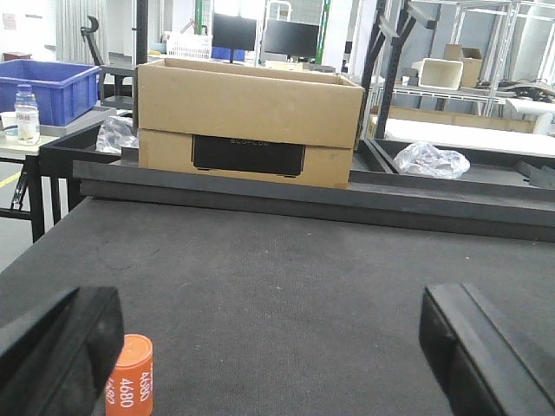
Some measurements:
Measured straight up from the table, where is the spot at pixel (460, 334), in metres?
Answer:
0.322 metres.
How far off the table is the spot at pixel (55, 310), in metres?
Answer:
0.315 metres.
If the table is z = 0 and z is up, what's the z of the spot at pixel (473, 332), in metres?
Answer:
0.323 metres.
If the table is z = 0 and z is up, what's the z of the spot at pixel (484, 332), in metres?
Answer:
0.323 metres.
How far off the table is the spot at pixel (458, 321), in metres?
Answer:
0.323 metres.
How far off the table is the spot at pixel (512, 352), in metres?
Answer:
0.323 metres.
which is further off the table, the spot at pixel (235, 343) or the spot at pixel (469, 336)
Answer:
The spot at pixel (469, 336).
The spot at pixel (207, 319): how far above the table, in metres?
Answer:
0.000 metres.
